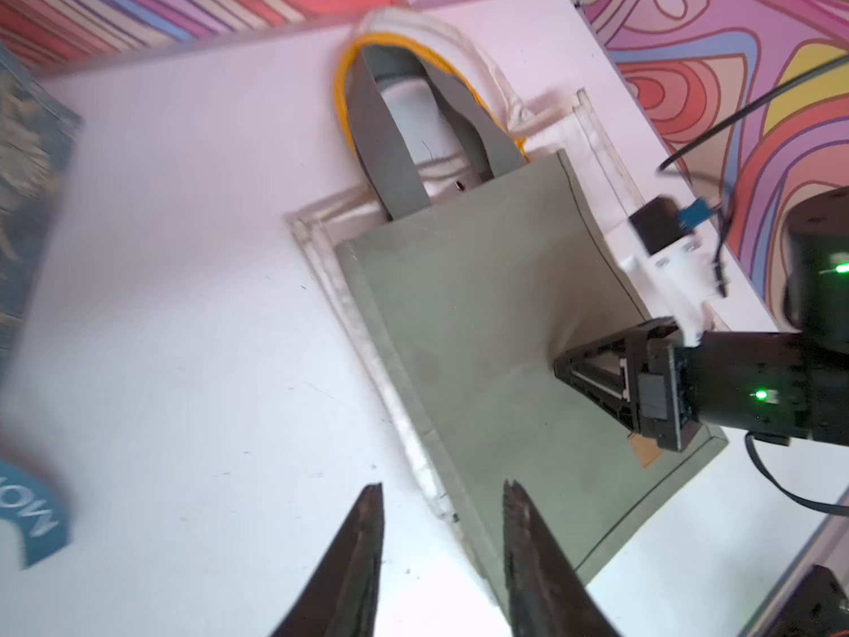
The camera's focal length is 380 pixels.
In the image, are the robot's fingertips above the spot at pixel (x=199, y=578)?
yep
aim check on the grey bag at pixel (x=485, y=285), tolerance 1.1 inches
nope
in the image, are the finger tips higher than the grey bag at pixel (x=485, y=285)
nope
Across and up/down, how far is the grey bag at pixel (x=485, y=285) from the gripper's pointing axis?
1.6 inches right, 2.3 inches down
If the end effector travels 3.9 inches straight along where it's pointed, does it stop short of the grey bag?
yep
